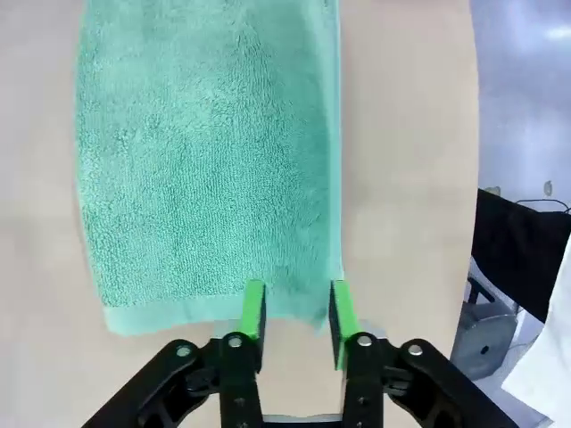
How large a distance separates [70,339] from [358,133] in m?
0.26

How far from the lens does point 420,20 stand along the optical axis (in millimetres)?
182

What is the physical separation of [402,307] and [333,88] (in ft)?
0.54

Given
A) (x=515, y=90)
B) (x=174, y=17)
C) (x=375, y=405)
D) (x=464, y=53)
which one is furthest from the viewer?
(x=515, y=90)

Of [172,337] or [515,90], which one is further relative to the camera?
[515,90]

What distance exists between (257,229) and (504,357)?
1.18 m

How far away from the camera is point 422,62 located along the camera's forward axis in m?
0.19

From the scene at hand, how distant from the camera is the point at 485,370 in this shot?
0.90 meters

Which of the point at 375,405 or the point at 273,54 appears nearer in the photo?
the point at 375,405

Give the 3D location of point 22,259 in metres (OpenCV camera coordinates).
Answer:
(-0.196, 0.028, 0.181)

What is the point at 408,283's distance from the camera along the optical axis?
0.737ft

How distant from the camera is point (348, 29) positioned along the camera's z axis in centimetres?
17.9

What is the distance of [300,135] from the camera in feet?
0.62

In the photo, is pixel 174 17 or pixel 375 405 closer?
pixel 375 405

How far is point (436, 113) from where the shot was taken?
7.85 inches

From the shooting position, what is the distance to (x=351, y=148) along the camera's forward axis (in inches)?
7.75

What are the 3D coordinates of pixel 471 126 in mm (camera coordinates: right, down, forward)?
(137, -71, 205)

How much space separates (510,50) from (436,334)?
5.061 ft

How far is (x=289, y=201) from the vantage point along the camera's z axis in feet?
0.64

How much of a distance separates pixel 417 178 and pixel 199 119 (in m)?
0.15

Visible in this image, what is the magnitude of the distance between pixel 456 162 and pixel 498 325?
3.080ft

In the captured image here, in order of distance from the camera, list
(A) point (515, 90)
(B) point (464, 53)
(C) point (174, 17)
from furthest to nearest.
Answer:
(A) point (515, 90), (B) point (464, 53), (C) point (174, 17)

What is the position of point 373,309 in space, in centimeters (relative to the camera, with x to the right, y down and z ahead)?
(6.4, 6.5, 22.5)
